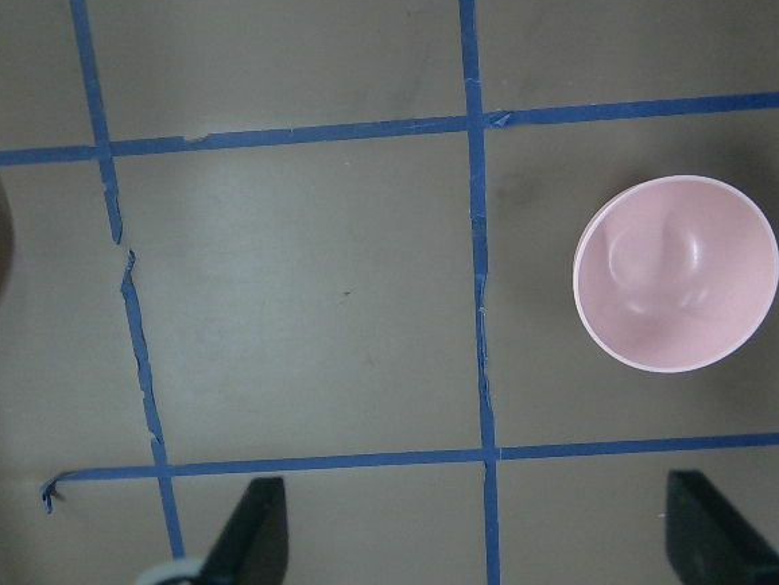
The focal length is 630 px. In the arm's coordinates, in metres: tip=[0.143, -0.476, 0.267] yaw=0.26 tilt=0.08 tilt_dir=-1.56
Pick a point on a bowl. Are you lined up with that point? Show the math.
Bowl: pixel (675, 274)
Where the gripper would land: (454, 279)
Offset right in the image ≈ 0.147 m
Offset up in the image ≈ 0.002 m
Image right, in the arm's axes = (cos(yaw), sin(yaw)) = (cos(0.26), sin(0.26)) = (0.966, 0.257)
Image up, in the arm's axes = (-sin(yaw), cos(yaw)) = (-0.257, 0.966)
Move = offset right × image right + offset up × image up = 0.147 × (0.966, 0.257) + 0.002 × (-0.257, 0.966) = (0.141, 0.040) m
Goal = tip + move = (0.143, -0.476) + (0.141, 0.040) = (0.284, -0.436) m
Distance to move = √(0.141² + 0.040²) = 0.147 m
Lined up (within 0.02 m)? 0.147 ≥ 0.02, so no
